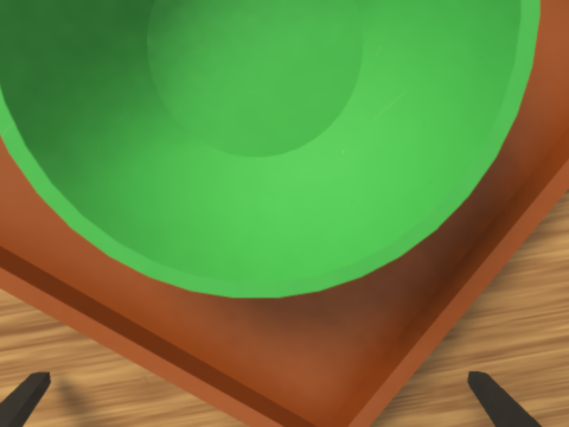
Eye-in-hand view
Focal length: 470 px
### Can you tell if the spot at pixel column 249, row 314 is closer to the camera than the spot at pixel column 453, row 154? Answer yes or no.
no

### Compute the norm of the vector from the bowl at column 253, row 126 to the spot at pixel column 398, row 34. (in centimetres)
3.5 cm

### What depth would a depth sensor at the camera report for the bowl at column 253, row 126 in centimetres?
10.4 cm

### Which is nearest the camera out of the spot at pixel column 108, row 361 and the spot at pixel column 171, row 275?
the spot at pixel column 171, row 275

